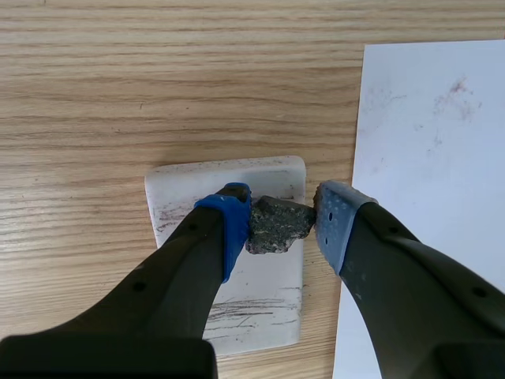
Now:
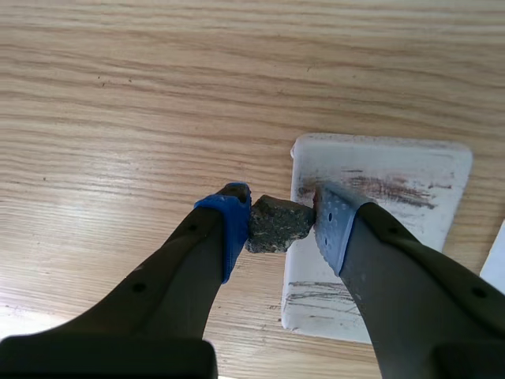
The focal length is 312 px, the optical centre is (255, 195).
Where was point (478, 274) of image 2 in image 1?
hidden
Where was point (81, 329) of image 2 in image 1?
on the gripper
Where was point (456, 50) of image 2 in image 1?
[271, 76]
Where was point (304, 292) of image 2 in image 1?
hidden
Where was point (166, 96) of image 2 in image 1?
out of view
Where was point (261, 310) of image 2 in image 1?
hidden
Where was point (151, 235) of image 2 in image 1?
[15, 300]
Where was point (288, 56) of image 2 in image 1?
[116, 96]
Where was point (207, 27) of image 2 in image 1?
[19, 74]
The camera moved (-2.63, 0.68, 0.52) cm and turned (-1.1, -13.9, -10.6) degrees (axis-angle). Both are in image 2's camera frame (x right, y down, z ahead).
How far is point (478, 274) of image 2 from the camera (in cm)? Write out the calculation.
In image 1: hidden, so can't triangulate
Estimated depth ≈ 14.0 cm
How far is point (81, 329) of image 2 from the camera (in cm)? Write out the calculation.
In image 1: it moves with the camera, so can't triangulate
Estimated depth ≈ 6.4 cm
